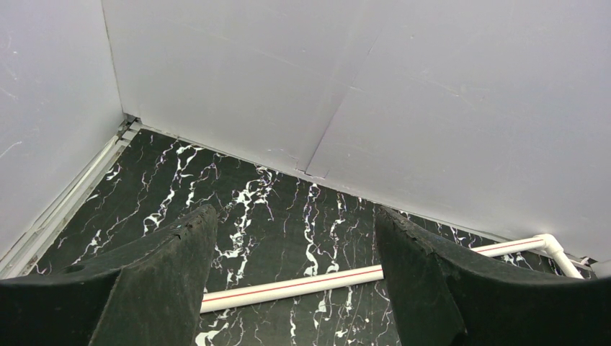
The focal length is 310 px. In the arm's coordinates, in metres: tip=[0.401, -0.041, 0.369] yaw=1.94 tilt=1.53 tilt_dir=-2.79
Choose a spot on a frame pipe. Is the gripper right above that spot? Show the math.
Frame pipe: at (288, 286)
Spot straight below the gripper: (223, 344)
Error right in the image: about 0.086 m
Error up in the image: about 0.081 m
Image right, in the arm's axes = (cos(yaw), sin(yaw)) = (cos(1.94), sin(1.94)) = (-0.361, 0.933)
Image up, in the arm's axes = (-sin(yaw), cos(yaw)) = (-0.933, -0.361)
Move = error right * image right + error up * image up = 0.086 * (-0.361, 0.933) + 0.081 * (-0.933, -0.361) = (-0.107, 0.051) m
Target = tip + move = (0.401, -0.041) + (-0.107, 0.051) = (0.294, 0.010) m
Length of the move = sqrt((-0.107)^2 + 0.051^2) = 0.119 m
Lined up (within 0.02 m)? 0.119 >= 0.02, so no
